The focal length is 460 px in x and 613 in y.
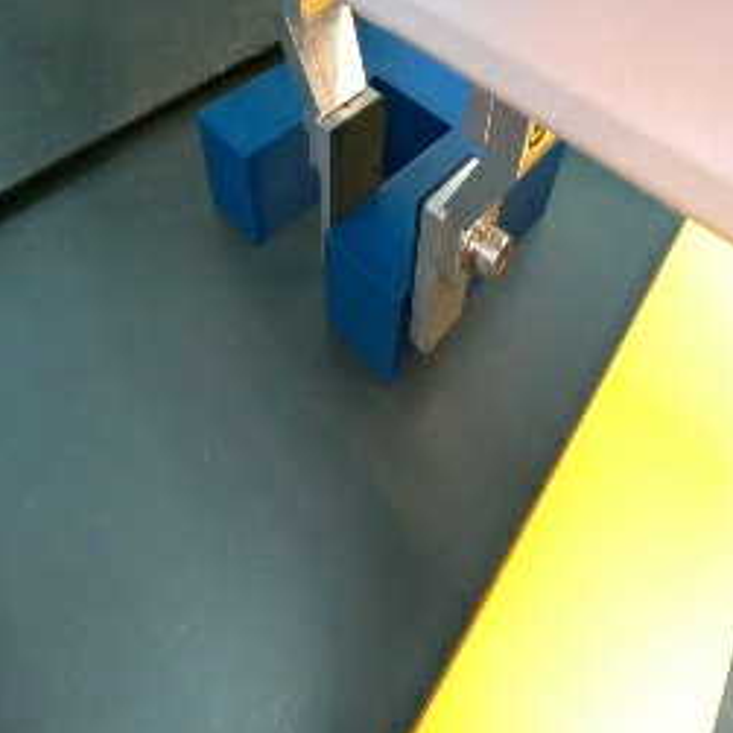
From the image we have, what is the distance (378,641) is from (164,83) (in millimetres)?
202

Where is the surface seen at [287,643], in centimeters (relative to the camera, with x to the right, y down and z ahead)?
(-2.0, 5.2, 11.3)

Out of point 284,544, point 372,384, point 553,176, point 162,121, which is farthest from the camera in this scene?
point 162,121

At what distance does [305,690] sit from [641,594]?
7.5 cm

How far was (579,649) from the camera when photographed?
8.0 cm

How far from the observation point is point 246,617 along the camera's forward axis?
0.115 metres

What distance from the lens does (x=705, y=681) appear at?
79 mm

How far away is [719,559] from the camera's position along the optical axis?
89 mm

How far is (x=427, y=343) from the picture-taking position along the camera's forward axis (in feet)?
0.477

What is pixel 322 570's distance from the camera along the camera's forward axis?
122mm

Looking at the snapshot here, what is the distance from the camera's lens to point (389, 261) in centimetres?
14.3

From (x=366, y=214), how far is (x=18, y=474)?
121 millimetres

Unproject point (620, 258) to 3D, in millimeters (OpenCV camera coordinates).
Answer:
(103, -33, 186)

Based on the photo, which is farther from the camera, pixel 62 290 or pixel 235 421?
pixel 62 290

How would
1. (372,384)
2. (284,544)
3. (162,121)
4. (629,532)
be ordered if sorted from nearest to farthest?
(629,532)
(284,544)
(372,384)
(162,121)

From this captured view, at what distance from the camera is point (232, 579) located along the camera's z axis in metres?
0.119

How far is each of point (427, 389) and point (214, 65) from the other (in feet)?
0.545

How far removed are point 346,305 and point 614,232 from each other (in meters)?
0.120

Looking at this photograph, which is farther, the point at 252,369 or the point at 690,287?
the point at 252,369

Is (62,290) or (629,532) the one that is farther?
(62,290)

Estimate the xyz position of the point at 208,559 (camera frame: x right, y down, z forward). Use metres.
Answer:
(-0.042, 0.039, 0.122)

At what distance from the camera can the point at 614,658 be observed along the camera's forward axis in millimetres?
80

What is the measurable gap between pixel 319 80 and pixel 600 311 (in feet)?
0.386
